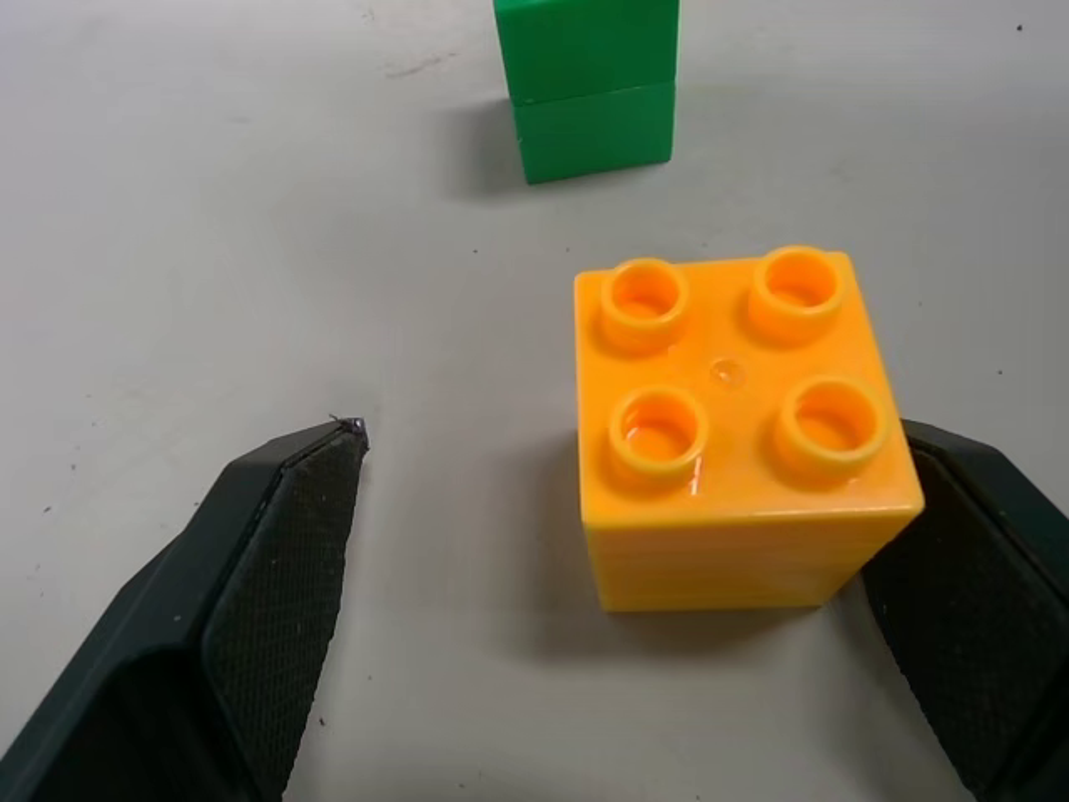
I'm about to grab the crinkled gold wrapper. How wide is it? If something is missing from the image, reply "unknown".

unknown

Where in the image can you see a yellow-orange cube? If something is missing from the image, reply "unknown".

(737,426)

